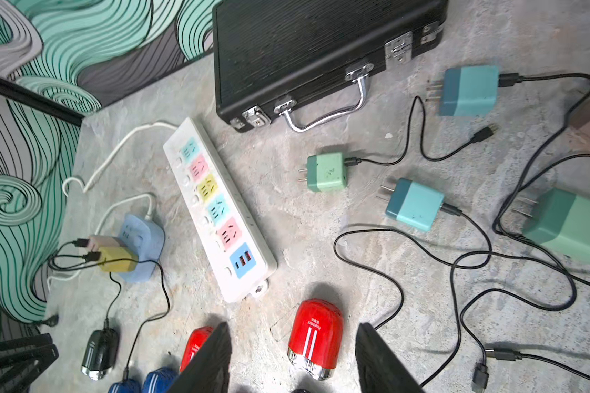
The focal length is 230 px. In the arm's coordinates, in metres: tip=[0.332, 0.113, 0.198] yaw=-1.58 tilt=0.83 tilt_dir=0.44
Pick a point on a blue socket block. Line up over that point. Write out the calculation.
Blue socket block: pixel (143, 233)
Spot straight below the gripper: (362, 296)
Error right in the image: about -0.359 m
Error up in the image: about 0.081 m
Image right, in the arm's axes = (cos(yaw), sin(yaw)) = (cos(-1.58), sin(-1.58)) = (-0.009, -1.000)
Image up, in the arm's axes = (-sin(yaw), cos(yaw)) = (1.000, -0.009)
Move = error right * image right + error up * image up = -0.359 * (-0.009, -1.000) + 0.081 * (1.000, -0.009) = (0.084, 0.358) m
New position = tip + move = (0.332, 0.113) + (0.084, 0.358) = (0.416, 0.471) m
Length of the move = sqrt(0.084^2 + 0.358^2) = 0.368 m
Lined up already (within 0.02 m)? 0.368 >= 0.02, so no
